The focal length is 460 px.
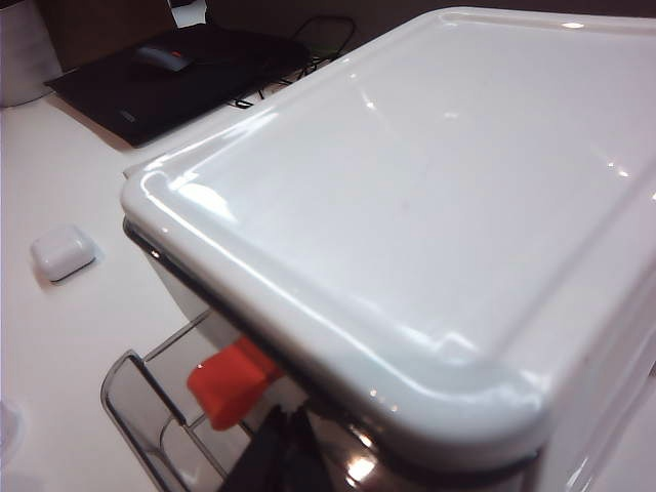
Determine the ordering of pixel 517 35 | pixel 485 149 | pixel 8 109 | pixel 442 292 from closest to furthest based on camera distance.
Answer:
pixel 442 292
pixel 485 149
pixel 517 35
pixel 8 109

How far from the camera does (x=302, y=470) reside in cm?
7.9

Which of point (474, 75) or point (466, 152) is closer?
point (466, 152)

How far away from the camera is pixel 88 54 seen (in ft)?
2.819

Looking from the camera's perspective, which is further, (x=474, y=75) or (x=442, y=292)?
(x=474, y=75)

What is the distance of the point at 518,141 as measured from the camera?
0.126m

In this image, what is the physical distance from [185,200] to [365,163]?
0.053 m

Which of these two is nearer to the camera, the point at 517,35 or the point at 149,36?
the point at 517,35

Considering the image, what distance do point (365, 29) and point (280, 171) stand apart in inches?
18.88

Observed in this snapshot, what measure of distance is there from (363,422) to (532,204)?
6.2cm

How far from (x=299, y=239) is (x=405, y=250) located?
2.6cm

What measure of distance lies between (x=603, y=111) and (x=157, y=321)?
29.5cm

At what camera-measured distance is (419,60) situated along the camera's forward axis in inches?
7.06

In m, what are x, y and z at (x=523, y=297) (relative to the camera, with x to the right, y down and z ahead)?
(0.036, 0.010, 0.088)

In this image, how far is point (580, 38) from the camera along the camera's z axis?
0.551ft

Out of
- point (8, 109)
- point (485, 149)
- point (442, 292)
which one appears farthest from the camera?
point (8, 109)

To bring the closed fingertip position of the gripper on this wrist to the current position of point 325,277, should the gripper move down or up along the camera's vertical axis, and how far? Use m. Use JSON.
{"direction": "up", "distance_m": 0.030}

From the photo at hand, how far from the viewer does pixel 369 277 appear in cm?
9.8

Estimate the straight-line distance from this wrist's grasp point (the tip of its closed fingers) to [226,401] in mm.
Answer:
22

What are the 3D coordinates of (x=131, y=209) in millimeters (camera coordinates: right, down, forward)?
(-59, -10, 136)

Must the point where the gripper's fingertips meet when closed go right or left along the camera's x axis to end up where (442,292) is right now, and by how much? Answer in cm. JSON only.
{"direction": "right", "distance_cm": 3.0}

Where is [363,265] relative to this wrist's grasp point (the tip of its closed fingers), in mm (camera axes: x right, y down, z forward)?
(15, -32, 6)

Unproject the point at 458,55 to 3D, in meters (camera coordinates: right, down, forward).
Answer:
(0.047, -0.071, 0.177)

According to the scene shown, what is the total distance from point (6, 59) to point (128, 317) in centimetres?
63.9

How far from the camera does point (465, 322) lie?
3.37 inches

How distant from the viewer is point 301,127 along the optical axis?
0.509 ft

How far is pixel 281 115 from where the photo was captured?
163 millimetres
